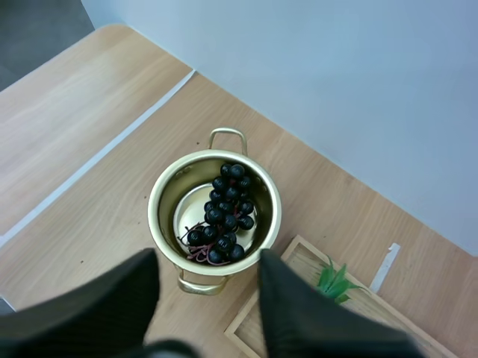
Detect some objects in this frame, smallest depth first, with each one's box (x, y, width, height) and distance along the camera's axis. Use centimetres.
1. green plastic plant: [317, 256, 45, 48], 34.6 cm
2. wooden tray: [225, 236, 231, 122], 36.4 cm
3. black grape bunch: [183, 163, 72, 103], 37.1 cm
4. gold metal pot: [148, 128, 134, 167], 41.9 cm

